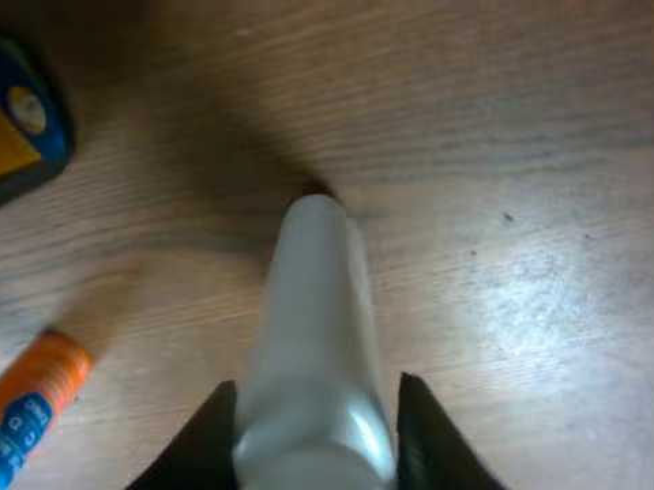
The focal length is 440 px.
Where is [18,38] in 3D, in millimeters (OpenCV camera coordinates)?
(-100, -67, 135)

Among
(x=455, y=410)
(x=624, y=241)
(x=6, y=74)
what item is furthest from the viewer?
(x=455, y=410)

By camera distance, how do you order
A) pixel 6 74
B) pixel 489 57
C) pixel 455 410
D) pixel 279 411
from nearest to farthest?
pixel 279 411 → pixel 6 74 → pixel 489 57 → pixel 455 410

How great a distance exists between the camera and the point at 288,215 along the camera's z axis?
15.5 cm

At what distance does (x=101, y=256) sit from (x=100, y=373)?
6.1cm

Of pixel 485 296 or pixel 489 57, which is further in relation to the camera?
pixel 485 296

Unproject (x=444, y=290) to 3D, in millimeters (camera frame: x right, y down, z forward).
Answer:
(46, 18, 175)

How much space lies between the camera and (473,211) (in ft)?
0.529

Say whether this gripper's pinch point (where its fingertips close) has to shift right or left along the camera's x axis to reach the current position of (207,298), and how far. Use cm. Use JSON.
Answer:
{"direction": "left", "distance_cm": 4.2}

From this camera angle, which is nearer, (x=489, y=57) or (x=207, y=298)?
(x=489, y=57)

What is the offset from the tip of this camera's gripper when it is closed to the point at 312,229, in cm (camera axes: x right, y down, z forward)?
(0.2, -3.9, 4.3)

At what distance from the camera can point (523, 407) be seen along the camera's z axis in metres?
0.201

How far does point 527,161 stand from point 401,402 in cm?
10.5

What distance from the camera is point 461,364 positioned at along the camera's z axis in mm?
191

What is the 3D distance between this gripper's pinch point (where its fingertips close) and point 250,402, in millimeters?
17

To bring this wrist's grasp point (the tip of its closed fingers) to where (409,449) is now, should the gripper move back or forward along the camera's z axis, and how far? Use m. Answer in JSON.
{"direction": "back", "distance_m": 0.018}

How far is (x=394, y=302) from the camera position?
0.584 feet

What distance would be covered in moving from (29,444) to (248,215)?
11.5 cm

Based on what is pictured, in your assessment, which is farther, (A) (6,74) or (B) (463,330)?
(B) (463,330)

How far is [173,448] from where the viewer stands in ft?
0.211

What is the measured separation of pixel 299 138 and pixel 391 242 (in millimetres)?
52

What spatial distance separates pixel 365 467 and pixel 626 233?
14.2 centimetres

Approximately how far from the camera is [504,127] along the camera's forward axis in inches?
5.85

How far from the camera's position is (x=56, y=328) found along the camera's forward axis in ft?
0.605

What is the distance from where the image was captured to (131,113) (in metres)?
0.146

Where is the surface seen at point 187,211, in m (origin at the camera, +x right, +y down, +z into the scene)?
(-0.052, -0.012, 0.161)

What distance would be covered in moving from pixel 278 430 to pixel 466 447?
0.099ft
